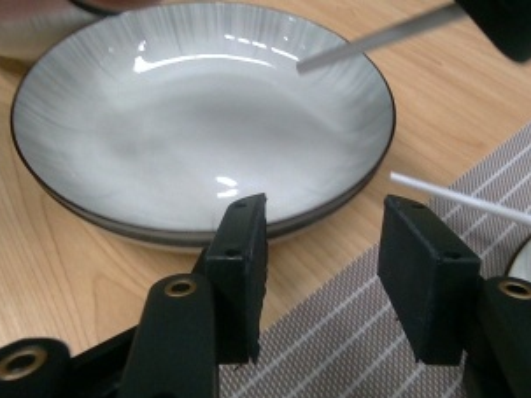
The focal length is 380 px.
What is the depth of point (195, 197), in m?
0.182
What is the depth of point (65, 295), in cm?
15.6
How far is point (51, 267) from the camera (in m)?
0.163
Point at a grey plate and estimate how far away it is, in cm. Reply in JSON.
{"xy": [179, 132], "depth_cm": 20.9}
